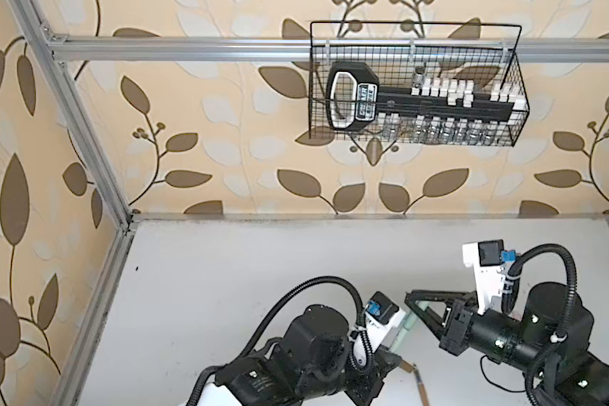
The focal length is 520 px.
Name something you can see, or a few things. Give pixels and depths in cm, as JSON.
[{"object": "black white remote tool", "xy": [354, 97], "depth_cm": 84.4}]
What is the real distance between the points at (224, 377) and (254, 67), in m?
0.644
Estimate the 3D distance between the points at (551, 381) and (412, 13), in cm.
65.9
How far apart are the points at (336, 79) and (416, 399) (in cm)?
56.2
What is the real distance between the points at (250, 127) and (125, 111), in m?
0.250
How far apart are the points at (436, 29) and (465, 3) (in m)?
0.061
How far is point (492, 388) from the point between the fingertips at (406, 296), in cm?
16.4
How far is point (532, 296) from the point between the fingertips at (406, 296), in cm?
18.7
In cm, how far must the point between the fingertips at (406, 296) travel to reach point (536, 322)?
20.0
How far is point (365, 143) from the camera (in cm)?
110.7
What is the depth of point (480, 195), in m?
1.206
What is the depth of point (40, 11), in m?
0.901
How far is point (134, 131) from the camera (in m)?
1.088
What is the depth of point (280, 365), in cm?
60.0
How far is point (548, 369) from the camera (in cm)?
58.3
